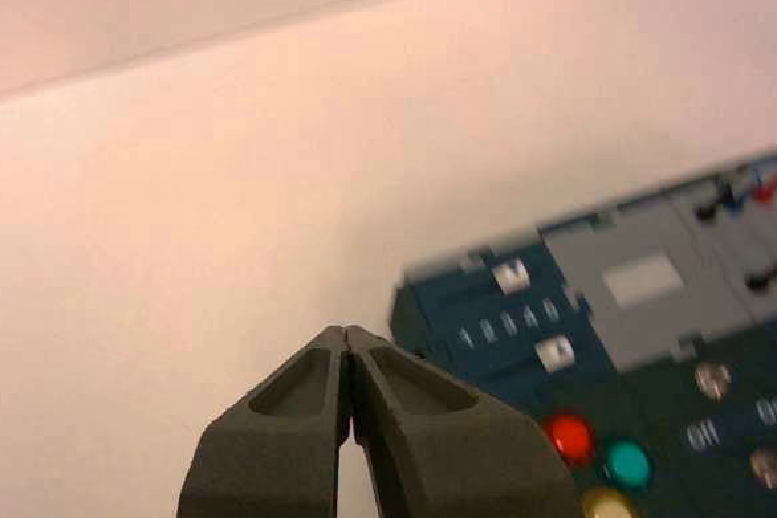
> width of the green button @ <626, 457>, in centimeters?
2.5
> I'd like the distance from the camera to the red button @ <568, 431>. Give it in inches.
13.0
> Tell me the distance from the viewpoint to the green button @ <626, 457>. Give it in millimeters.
323
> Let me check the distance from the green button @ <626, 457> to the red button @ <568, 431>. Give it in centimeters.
3.3
